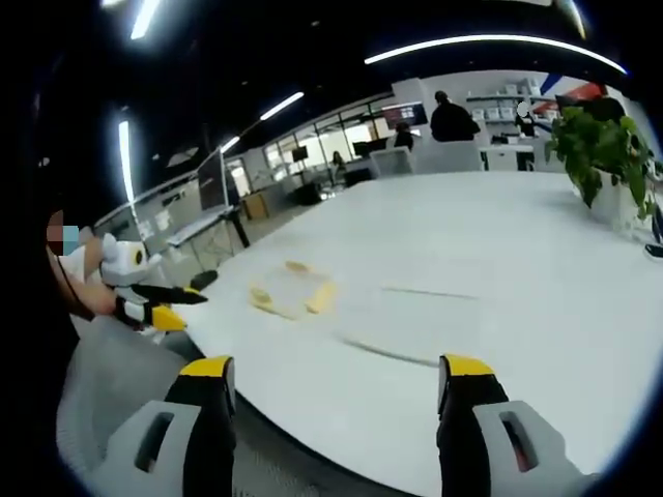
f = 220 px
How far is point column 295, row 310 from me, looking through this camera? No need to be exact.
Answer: around 0.3 meters
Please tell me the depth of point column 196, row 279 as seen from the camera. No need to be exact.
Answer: around 0.5 meters
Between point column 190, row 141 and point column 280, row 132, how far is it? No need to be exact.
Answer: around 2.4 meters
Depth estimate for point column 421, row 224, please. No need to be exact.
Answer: around 0.5 meters
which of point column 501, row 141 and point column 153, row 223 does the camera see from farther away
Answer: point column 153, row 223
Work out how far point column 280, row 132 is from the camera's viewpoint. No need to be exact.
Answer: around 5.1 meters
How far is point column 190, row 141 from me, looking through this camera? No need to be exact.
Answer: around 3.5 meters
